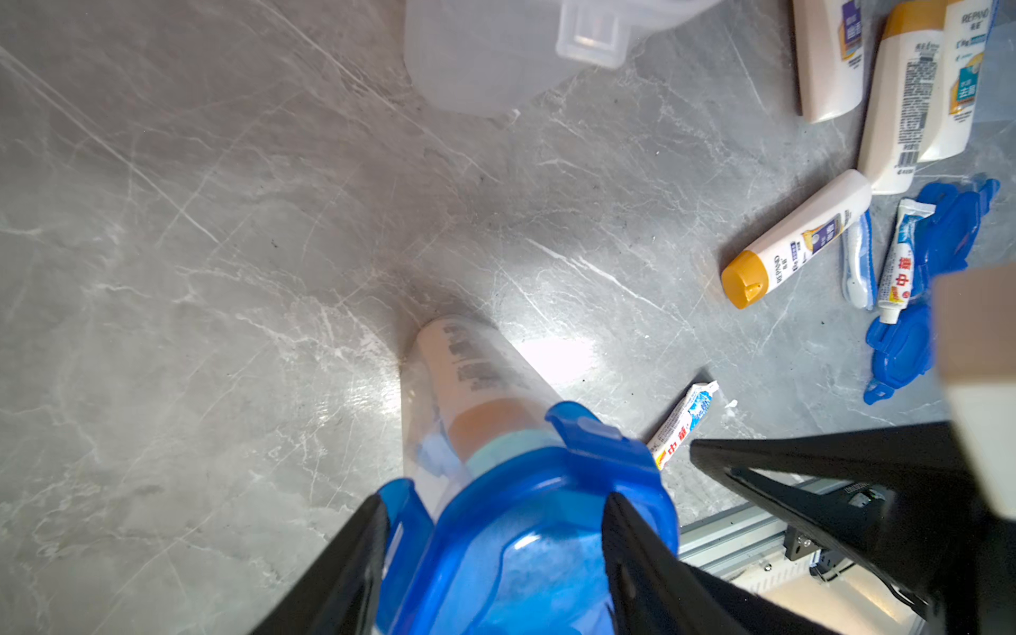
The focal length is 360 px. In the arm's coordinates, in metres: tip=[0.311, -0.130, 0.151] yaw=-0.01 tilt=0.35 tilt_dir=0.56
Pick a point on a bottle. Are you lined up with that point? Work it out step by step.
Bottle: pixel (827, 20)
Where the gripper would land: (497, 513)
Offset right in the image ≈ 0.245 m
Offset up in the image ≈ 0.173 m
Image right, in the arm's axes = (cos(yaw), sin(yaw)) = (cos(-0.01), sin(-0.01)) = (1.000, -0.010)
Image up, in the arm's axes = (-sin(yaw), cos(yaw)) = (0.010, 1.000)
Move = offset right · image right + offset up · image up = 0.245 · (1.000, -0.010) + 0.173 · (0.010, 1.000) = (0.247, 0.171) m
Target = tip + move = (0.311, -0.130) + (0.247, 0.171) = (0.558, 0.041) m
Length of the move = √(0.247² + 0.171²) = 0.300 m
Lined up (within 0.02 m)? 0.300 ≥ 0.02, so no
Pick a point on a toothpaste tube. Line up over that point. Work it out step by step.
Toothpaste tube: pixel (696, 402)
Where the gripper would land: (497, 513)
Offset right in the image ≈ 0.215 m
Offset up in the image ≈ -0.076 m (measured parallel to the ground, though from here the point appears above the landing spot)
Image right, in the arm's axes = (cos(yaw), sin(yaw)) = (cos(-0.01), sin(-0.01)) = (1.000, -0.010)
Image up, in the arm's axes = (-sin(yaw), cos(yaw)) = (0.010, 1.000)
Move = offset right · image right + offset up · image up = 0.215 · (1.000, -0.010) + (-0.076) · (0.010, 1.000) = (0.214, -0.078) m
Target = tip + move = (0.311, -0.130) + (0.214, -0.078) = (0.525, -0.208) m
Length of the move = √(0.214² + (-0.078)²) = 0.228 m
Lined up to begin with (within 0.02 m)? 0.228 ≥ 0.02, so no
